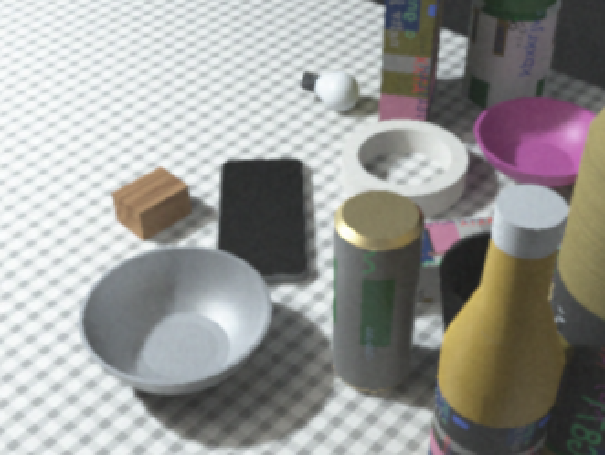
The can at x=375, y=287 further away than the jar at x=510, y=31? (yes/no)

no

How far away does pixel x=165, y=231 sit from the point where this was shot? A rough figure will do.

76 cm

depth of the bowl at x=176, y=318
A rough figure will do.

69 cm

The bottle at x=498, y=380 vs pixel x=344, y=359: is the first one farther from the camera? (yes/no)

no

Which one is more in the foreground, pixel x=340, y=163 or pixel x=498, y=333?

pixel x=498, y=333

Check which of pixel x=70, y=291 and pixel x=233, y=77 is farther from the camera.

pixel x=233, y=77

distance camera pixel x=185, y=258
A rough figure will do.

69 cm

